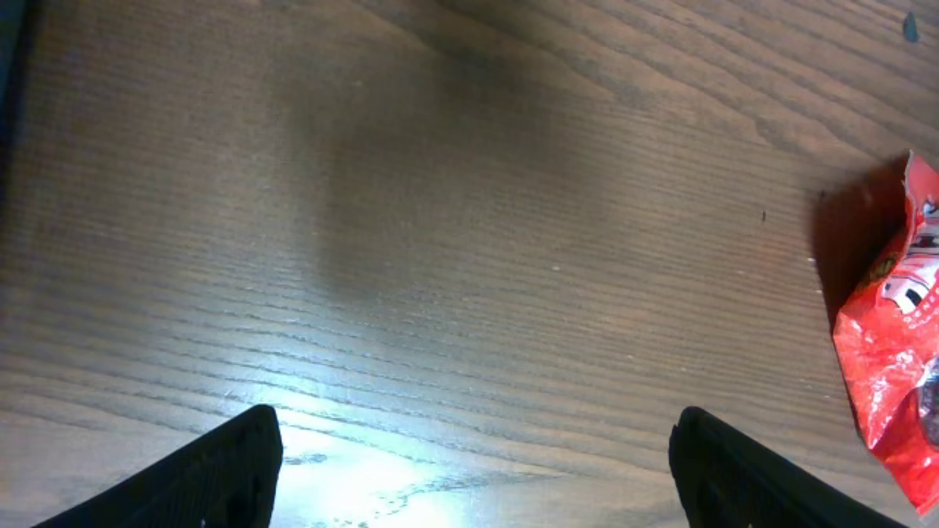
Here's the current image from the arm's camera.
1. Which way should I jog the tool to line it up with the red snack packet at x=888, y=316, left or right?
Right.
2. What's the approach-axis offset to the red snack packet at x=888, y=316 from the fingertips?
13.4 cm.
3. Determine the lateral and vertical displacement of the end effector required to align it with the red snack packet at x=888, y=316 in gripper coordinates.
Right by 21.2 cm, then down by 5.7 cm.
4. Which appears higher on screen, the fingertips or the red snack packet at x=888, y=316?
The red snack packet at x=888, y=316.
